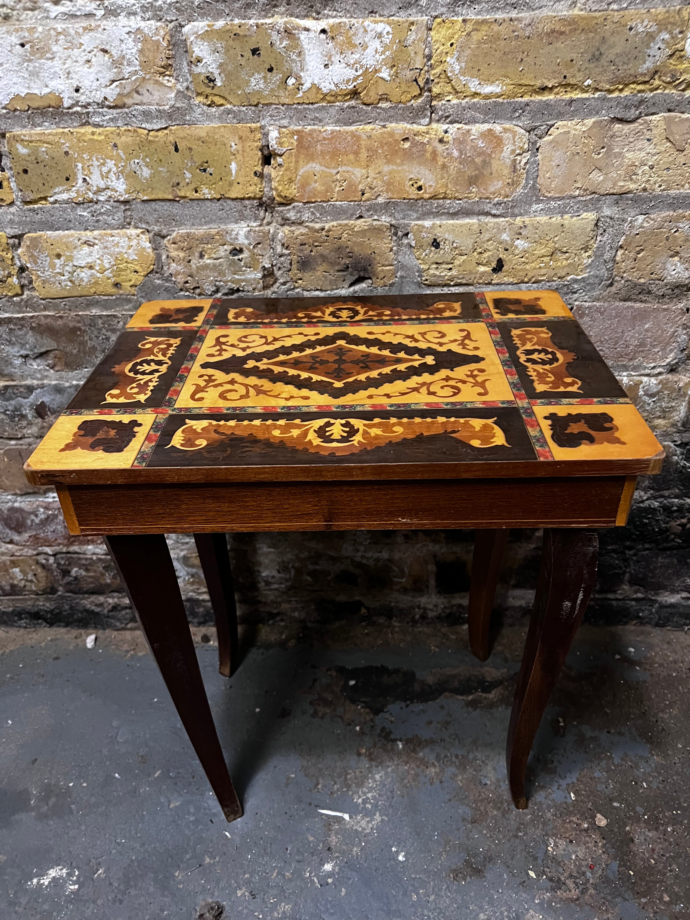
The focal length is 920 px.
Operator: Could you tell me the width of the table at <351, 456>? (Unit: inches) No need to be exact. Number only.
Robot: 17
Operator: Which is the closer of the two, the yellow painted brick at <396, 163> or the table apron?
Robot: table apron
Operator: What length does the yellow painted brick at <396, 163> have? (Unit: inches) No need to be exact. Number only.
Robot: 8
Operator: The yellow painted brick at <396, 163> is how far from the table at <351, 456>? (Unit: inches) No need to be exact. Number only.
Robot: 11
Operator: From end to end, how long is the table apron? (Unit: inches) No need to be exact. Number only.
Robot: 14
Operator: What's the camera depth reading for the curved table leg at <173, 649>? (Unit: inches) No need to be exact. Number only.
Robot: 26
